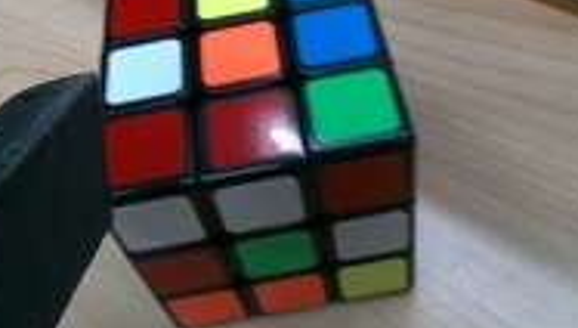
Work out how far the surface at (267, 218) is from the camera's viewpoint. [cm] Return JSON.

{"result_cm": 12.4}

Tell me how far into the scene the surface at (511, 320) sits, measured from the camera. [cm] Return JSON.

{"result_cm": 15.0}

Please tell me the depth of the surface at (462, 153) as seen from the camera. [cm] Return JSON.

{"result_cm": 17.5}

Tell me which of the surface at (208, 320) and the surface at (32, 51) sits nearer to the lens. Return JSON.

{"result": "surface at (208, 320)"}

